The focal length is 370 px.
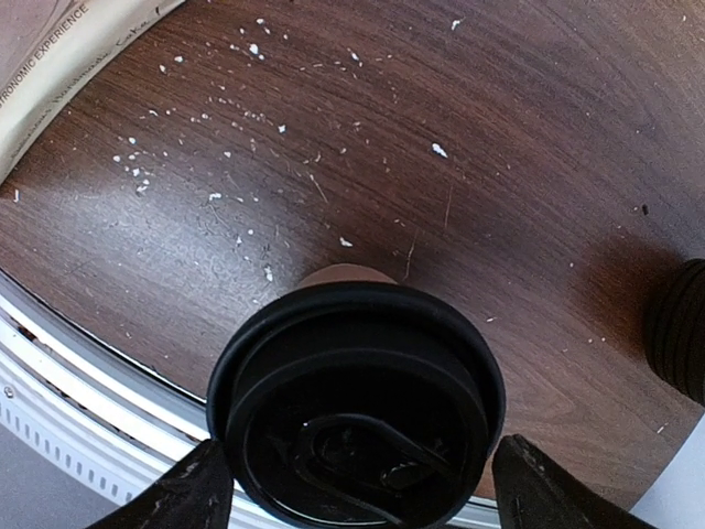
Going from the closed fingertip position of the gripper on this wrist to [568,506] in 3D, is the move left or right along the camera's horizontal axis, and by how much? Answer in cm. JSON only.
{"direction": "right", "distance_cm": 4.0}

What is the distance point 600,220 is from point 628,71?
9.8 centimetres

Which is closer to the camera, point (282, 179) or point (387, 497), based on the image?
point (387, 497)

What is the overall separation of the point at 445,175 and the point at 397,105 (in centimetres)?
4.2

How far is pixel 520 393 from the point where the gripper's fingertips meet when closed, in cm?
15.4

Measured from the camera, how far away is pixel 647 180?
0.598ft

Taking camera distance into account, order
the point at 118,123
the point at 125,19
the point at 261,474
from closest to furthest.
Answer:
the point at 261,474 → the point at 125,19 → the point at 118,123

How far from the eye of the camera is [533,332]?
19.8cm

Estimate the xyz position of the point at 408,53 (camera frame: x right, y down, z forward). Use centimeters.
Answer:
(2.5, -10.1, 16.3)

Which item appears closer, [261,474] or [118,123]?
[261,474]

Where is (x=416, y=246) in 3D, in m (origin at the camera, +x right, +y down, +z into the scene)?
(0.029, -0.007, 0.184)

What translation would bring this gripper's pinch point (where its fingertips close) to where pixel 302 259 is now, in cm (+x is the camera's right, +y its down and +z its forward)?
(-2.9, -5.5, 9.0)

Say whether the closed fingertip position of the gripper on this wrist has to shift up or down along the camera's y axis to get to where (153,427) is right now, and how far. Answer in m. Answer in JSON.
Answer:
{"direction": "down", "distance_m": 0.051}

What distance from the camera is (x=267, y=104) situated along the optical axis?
6.50 inches

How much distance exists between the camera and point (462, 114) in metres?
0.171

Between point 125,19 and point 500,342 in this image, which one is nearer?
point 125,19

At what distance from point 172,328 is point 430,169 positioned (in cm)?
16.0

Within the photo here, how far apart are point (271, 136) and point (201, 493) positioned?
0.150 meters

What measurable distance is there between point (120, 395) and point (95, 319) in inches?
2.03

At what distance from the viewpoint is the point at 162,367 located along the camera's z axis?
19.1cm

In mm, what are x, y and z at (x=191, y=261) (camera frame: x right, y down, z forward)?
(-85, 0, 179)

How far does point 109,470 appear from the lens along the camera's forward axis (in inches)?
8.03

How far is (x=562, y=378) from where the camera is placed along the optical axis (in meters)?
0.207

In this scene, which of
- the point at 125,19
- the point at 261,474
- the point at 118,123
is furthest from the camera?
the point at 118,123

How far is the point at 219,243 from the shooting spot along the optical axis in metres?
0.178

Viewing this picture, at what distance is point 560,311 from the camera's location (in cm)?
19.6

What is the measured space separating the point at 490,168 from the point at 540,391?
5.58 inches
